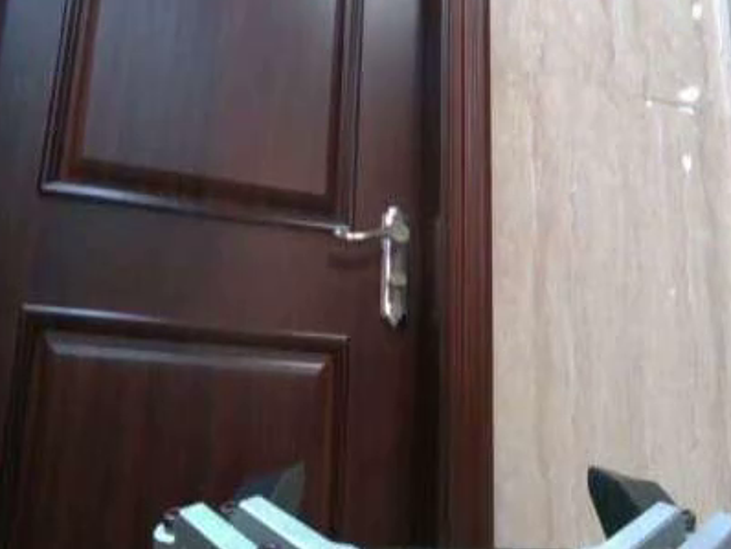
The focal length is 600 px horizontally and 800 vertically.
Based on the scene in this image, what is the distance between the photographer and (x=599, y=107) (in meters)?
0.994

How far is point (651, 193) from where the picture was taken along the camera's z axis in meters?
0.981

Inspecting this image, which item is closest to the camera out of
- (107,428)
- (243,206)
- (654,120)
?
(107,428)

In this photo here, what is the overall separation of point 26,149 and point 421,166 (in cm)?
58.2

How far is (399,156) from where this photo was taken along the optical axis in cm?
100.9

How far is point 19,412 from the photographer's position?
0.825m

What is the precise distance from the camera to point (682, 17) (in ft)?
3.509

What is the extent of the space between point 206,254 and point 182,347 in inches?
4.29

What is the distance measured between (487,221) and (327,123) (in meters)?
0.294

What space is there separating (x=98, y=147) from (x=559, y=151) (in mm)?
707

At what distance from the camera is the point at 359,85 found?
1020 mm

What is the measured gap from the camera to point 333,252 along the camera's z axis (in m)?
0.954

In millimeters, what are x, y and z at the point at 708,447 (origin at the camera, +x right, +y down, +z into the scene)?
(549, 207, 907)

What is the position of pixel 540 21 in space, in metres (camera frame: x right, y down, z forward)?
(0.303, -0.325, 1.004)

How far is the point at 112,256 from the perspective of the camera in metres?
0.884

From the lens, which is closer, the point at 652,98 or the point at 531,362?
the point at 531,362

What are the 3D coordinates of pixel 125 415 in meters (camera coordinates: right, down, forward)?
(-0.325, 0.145, 0.851)

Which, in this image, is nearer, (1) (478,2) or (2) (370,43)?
(1) (478,2)

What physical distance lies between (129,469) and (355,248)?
400 millimetres

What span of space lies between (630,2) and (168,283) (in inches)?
34.27

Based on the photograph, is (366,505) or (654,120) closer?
(366,505)

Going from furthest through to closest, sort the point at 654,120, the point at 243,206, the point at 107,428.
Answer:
the point at 654,120
the point at 243,206
the point at 107,428

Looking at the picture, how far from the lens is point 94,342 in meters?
0.860
